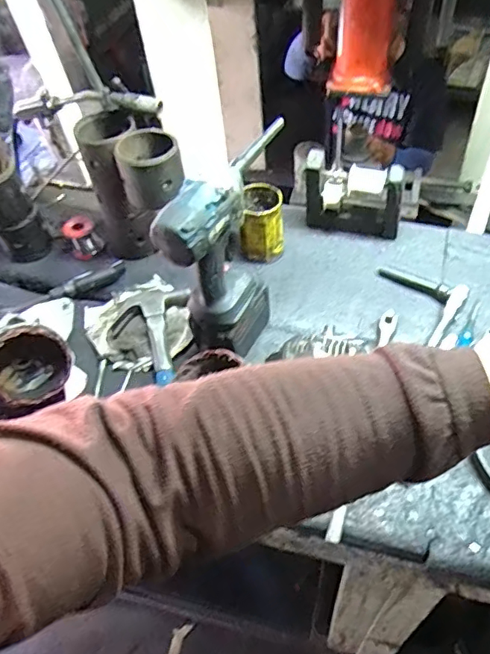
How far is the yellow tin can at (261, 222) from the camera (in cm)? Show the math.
Edge pixels: (262, 182), (262, 263)
Actual size parallel to the image plane ≈ 13.8 cm
Size in pixels = 263 − 182 = 81 px
Focal length ≈ 510 px
Distance from the camera = focal length × actual size ÷ size in pixels = 510 × 13.8 ÷ 81 = 86.9 cm
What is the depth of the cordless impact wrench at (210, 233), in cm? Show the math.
Edge pixels: (264, 131), (246, 355)
Actual size parallel to the image plane ≈ 30.6 cm
Size in pixels = √((264 − 246)² + (355 − 131)²) = 225 px
Distance from the camera = focal length × actual size ÷ size in pixels = 510 × 30.6 ÷ 225 = 69.4 cm
